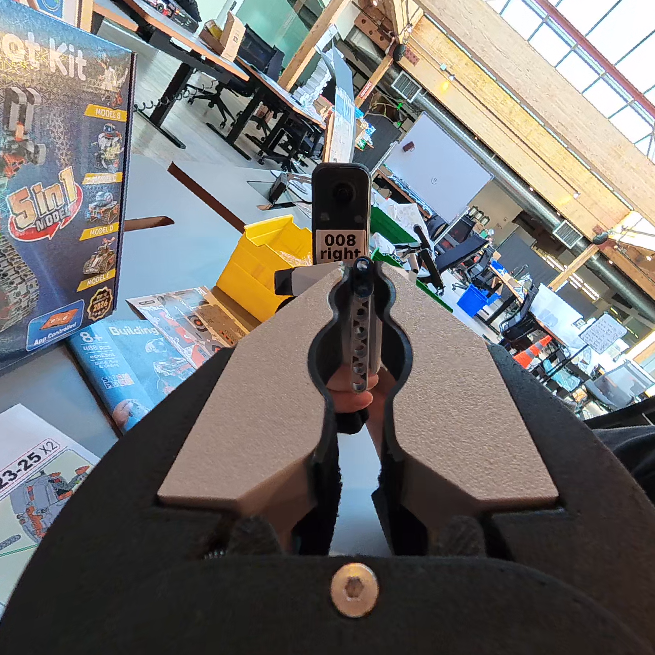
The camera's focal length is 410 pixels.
As far as I can tell, the spot at pixel (68, 189) is 30 cm from the camera.
Between the spot at pixel (484, 242) and the spot at pixel (4, 83), the object deeper in the scene is the spot at pixel (484, 242).
The depth offset of the spot at pixel (577, 404) relative to the spot at pixel (20, 427) is 409 cm.
The spot at pixel (0, 299) sits 28 cm from the camera.
The range from the camera to the spot at pixel (422, 391) is 8 cm.
The distance of the spot at pixel (484, 242) from the spot at pixel (4, 83) is about 263 cm.
